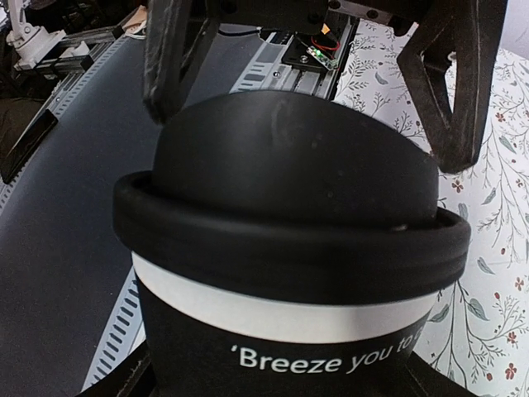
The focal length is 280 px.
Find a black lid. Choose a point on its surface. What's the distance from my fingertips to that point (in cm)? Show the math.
Where the fingertips would meet: at (269, 340), depth ~ 9.3 cm
Black lid: at (278, 194), depth ~ 4.1 cm
Ahead = object depth - fingertip depth = 4.1 - 9.3 = -5.2 cm
Right of the fingertips ~ 0.0 cm
Down from the fingertips ~ -5.3 cm
Straight-line distance = sqrt(ahead**2 + right**2 + down**2) = sqrt((-5.2)**2 + 0.0**2 + (-5.3)**2) = 7.4 cm
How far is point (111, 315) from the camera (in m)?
0.25
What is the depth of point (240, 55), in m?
0.41
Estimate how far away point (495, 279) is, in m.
0.21
